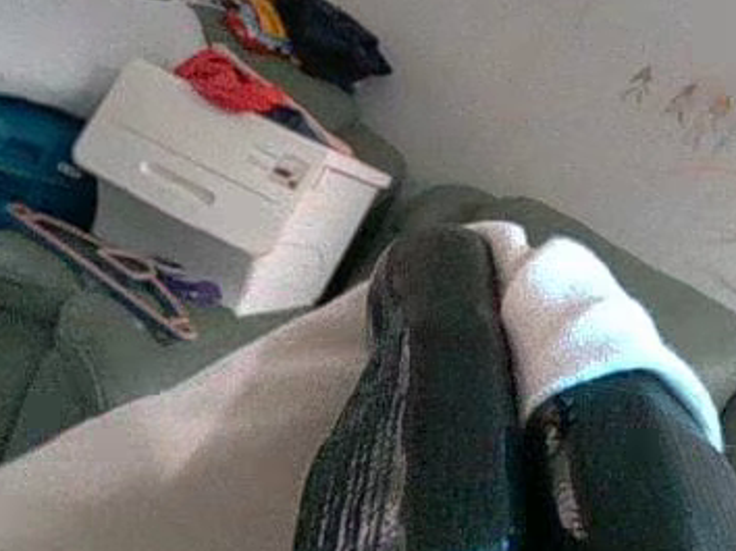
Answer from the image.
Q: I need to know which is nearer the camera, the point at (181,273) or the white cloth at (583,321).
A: The white cloth at (583,321)
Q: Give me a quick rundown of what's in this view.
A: Two dark gripper fingers reach in from the bottom, with pale fabric at and around their tips. Behind them is a dark green padded surface, like a sofa, with a white boxy plastic item, a hanger and some bundled fabric on it. A plain light wall with a few faint marks is at the upper right.
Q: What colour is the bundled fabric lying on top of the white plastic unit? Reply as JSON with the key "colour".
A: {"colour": "red"}
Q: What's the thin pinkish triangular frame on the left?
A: a clothes hanger
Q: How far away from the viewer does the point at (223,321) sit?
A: 125.0 centimetres
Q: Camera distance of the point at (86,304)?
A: 111.8 centimetres
